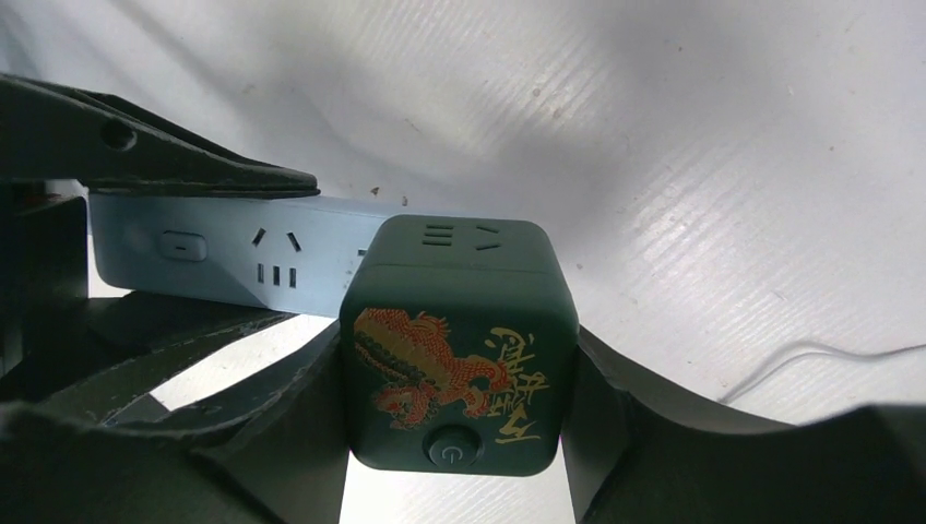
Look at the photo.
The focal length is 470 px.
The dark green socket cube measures 5.2 centimetres across.
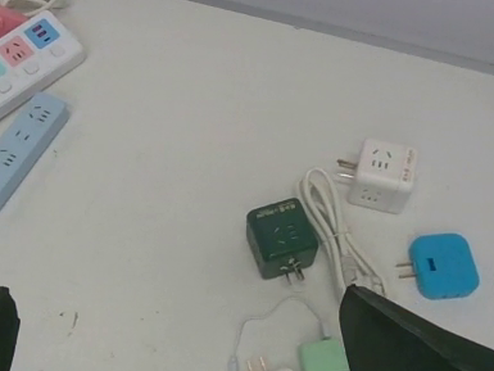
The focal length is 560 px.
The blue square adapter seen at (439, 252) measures 5.9 centimetres across.
